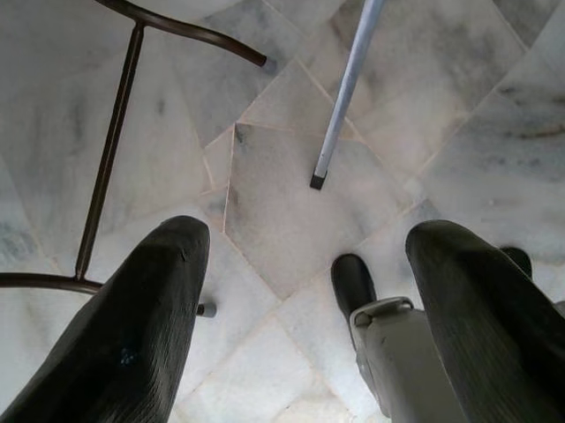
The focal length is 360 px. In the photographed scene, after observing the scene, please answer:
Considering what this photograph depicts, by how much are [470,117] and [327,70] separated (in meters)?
0.279

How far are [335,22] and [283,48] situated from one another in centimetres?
10.8

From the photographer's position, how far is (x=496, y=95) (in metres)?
0.648

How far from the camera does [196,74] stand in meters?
0.673

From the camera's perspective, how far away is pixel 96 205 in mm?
542

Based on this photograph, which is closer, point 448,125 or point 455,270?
point 455,270

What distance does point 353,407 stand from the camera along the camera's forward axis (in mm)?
651

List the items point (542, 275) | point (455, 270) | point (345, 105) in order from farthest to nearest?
point (542, 275) → point (345, 105) → point (455, 270)

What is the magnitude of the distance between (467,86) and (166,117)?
56.5cm

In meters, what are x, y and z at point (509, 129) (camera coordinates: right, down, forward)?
(0.409, -0.149, 0.645)

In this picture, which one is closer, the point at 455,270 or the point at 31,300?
the point at 455,270

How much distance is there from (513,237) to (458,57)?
1.133ft

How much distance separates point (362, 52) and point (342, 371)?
537 mm

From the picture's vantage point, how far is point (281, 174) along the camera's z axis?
0.663m

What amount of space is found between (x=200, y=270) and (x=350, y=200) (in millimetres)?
581

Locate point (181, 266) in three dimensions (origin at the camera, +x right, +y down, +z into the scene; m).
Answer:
(-0.022, 0.012, 0.074)

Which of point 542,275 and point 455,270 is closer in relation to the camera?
point 455,270

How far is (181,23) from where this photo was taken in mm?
555

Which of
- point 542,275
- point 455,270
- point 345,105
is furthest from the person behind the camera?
point 542,275

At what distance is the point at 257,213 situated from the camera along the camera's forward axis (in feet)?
2.180

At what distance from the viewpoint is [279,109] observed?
0.665 m

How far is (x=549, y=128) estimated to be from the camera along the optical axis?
642mm

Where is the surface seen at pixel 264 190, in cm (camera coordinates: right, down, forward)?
(-4.0, -3.9, 66.4)
